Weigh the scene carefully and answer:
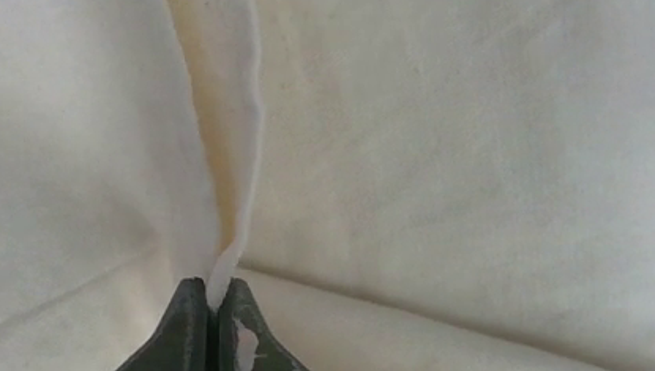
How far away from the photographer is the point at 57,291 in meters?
0.182

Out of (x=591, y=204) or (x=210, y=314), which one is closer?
(x=210, y=314)

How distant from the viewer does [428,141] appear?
16.9cm

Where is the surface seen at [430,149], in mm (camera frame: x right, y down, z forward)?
(24, -9, 170)

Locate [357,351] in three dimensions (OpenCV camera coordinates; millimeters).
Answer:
(8, 45, 188)

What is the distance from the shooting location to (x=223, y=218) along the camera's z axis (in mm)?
175

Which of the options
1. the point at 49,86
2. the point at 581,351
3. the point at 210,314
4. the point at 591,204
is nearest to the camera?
the point at 210,314

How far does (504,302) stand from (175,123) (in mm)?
100

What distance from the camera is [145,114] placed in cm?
16.1

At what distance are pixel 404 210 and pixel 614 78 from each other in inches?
2.19

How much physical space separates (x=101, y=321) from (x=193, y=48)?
0.084 metres

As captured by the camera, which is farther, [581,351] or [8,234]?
[581,351]

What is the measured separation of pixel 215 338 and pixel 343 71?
7.4cm

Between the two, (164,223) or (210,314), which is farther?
(164,223)

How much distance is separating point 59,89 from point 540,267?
0.131m

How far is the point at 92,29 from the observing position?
0.151 meters

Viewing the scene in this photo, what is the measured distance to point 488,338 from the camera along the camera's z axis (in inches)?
7.66

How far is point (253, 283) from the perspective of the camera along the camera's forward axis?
0.183m

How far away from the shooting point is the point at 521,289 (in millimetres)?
190

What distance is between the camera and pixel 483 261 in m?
0.186

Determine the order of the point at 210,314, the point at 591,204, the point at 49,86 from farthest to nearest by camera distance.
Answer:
1. the point at 591,204
2. the point at 49,86
3. the point at 210,314

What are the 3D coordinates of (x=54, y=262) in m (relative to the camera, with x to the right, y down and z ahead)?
(-0.075, 0.021, 0.178)

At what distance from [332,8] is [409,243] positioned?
2.53 inches
